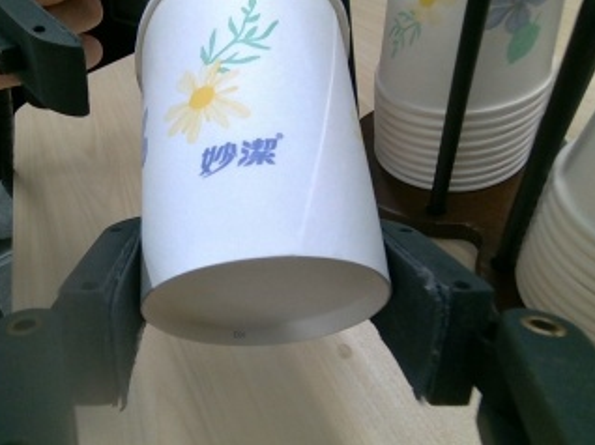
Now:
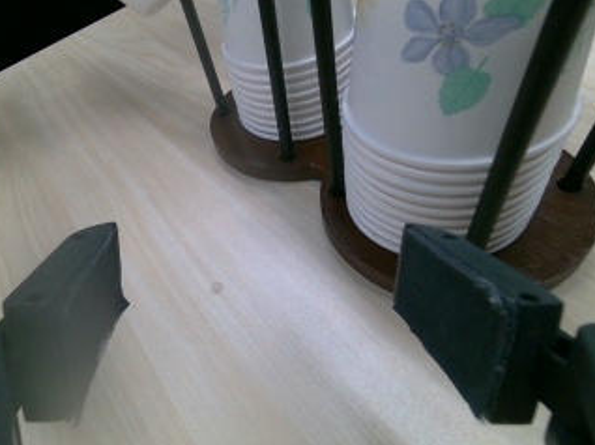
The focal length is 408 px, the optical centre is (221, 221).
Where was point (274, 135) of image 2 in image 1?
[424, 183]
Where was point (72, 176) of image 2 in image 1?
hidden
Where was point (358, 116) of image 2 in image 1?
[588, 204]
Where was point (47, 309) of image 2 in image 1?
on the gripper
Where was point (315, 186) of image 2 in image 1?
[469, 249]
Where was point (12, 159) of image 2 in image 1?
[120, 160]
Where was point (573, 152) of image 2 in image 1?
out of view
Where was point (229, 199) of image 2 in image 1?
hidden
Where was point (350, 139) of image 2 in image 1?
[562, 224]
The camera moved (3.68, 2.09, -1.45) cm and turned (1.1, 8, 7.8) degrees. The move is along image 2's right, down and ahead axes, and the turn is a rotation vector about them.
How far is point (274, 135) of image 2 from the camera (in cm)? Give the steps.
In image 1: (424, 183)
Lens distortion: small
Without the rotation = (424, 183) rotated by (-1.1, -8, -7.8) degrees = (351, 171)
Disparity in x = 351 - 274 = 77 px
Pixels from centre = 351 - 221 = 130 px
Depth = (focal length × move right - pixels from centre × move ahead) / disparity = (408 × 3.68 - 130 × (-1.45)) / 77 = (1501.44 - (-188.5)) / 77 = 1689.94 / 77 = 21.9 cm
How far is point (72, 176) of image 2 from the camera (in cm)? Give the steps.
In image 1: hidden, so can't triangulate
Depth by eye ≈ 28.1 cm
